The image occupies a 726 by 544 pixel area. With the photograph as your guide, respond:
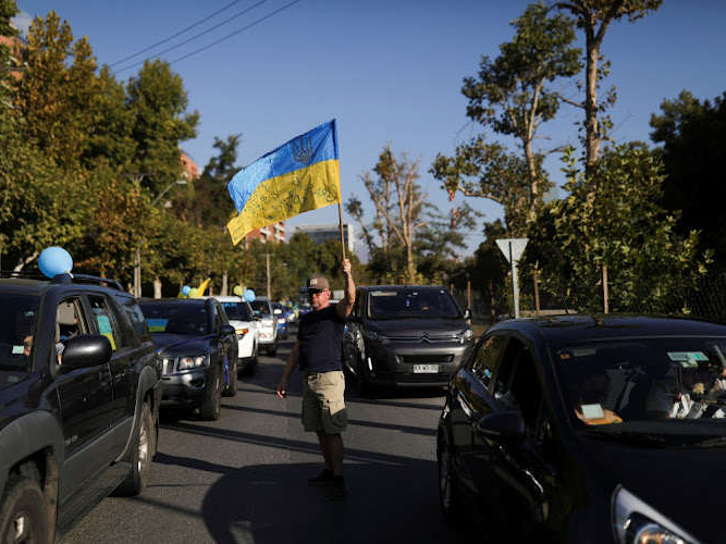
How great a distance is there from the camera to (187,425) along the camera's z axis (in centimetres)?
1026

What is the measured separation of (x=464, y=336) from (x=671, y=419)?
365 inches

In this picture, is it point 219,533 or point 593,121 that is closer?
point 219,533

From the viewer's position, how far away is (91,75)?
34.2m

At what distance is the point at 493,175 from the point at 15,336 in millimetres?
26946

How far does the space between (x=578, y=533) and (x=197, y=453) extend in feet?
19.6

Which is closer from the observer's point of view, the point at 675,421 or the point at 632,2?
the point at 675,421

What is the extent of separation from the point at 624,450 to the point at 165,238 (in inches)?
1756

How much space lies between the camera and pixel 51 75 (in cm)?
3218

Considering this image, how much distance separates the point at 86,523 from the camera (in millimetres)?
5552

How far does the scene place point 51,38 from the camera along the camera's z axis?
32367mm

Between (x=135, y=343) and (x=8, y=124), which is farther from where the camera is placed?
(x=8, y=124)

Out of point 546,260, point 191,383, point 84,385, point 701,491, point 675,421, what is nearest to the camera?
point 701,491

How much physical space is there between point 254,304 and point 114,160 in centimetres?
2470

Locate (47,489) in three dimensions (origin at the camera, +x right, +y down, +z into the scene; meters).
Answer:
(-1.55, 1.07, 3.91)

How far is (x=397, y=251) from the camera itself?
5855 centimetres

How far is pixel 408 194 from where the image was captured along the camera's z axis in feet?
162

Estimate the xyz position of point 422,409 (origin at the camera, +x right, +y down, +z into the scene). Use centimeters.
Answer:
(87, 200, 1162)

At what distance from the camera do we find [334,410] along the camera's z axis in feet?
21.5

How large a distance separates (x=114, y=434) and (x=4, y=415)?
2010 mm

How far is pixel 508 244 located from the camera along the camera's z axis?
15.1 meters

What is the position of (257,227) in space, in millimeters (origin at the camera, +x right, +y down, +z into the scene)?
(-1187, -495, 8951)

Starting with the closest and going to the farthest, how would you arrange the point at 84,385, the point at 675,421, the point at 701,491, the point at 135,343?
the point at 701,491 → the point at 675,421 → the point at 84,385 → the point at 135,343
